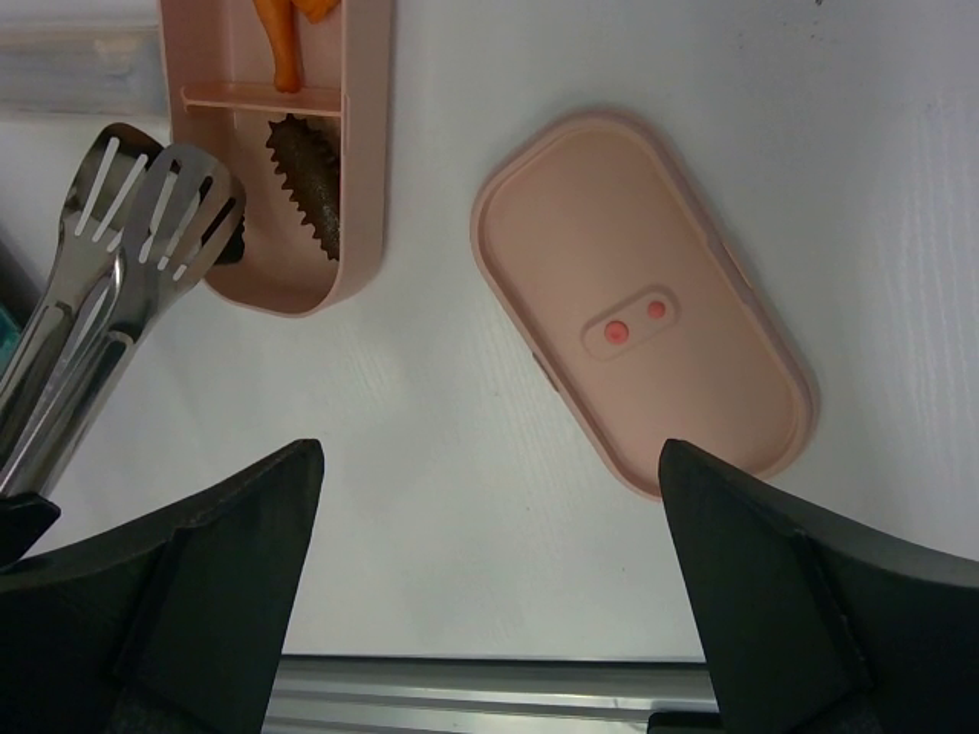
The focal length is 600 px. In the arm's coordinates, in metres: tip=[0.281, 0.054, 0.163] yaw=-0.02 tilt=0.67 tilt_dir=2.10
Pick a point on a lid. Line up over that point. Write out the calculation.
Lid: at (603, 256)
Spot straight below the gripper: (613, 324)
Offset right in the image ~ -0.007 m
Offset up in the image ~ 0.031 m
Image right, in the arm's axes = (cos(yaw), sin(yaw)) = (cos(-0.02), sin(-0.02)) = (1.000, -0.020)
Image up, in the arm's axes = (-sin(yaw), cos(yaw)) = (0.020, 1.000)
Move = offset right * image right + offset up * image up = -0.007 * (1.000, -0.020) + 0.031 * (0.020, 1.000) = (-0.006, 0.031) m
New position = tip + move = (0.281, 0.054) + (-0.006, 0.031) = (0.275, 0.085) m
Distance to move = sqrt((-0.006)**2 + 0.031**2) = 0.032 m
Already lined up (within 0.02 m)? 0.032 >= 0.02, so no
